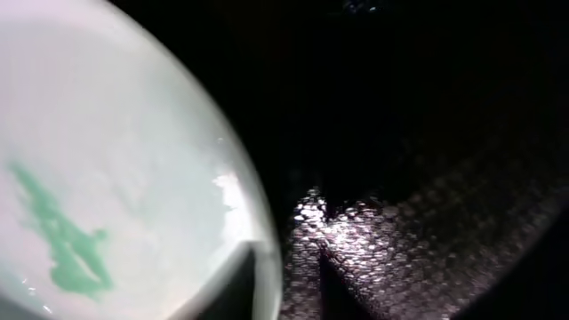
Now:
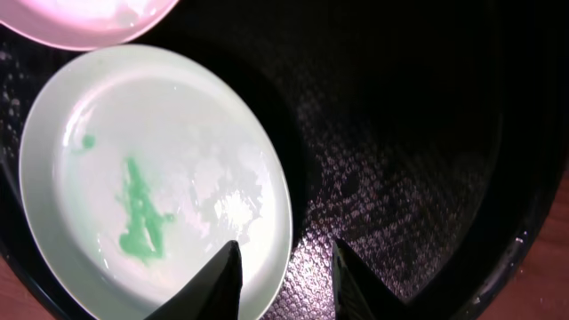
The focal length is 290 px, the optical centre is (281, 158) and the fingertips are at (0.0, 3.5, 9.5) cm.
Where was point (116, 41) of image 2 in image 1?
out of view
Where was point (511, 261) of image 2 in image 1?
out of view
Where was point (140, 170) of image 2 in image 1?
[34, 178]
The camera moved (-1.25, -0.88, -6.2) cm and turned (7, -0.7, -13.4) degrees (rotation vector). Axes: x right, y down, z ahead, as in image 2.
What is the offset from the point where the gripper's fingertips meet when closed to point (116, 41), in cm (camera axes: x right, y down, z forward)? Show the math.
Match in image 1: out of view, so can't triangulate
Depth ~ 16.2 cm
Right of the camera ~ -9.3 cm
Down from the camera ~ -6.7 cm
Offset = (right, down, depth) - fingertips = (-9.3, -6.7, 16.2) - (0.0, 3.5, 9.5) = (-9.3, -10.2, 6.7) cm
Between the fingers? no
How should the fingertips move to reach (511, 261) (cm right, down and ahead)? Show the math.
Match in image 1: out of view, so can't triangulate
Depth ~ 13.2 cm
Right of the camera ~ 10.6 cm
Down from the camera ~ 4.8 cm
Offset = (right, down, depth) - fingertips = (10.6, 4.8, 13.2) - (0.0, 3.5, 9.5) = (10.6, 1.3, 3.7) cm
Between the fingers? no
